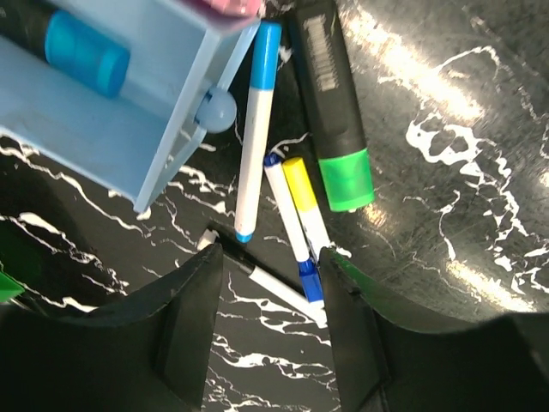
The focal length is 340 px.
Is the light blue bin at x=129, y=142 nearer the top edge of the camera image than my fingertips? Yes.
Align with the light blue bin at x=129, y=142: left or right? From what I can see, left.
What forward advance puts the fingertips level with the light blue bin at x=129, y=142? 4 centimeters forward.
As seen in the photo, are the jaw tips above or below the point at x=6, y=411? In the photo, the jaw tips are above the point at x=6, y=411.
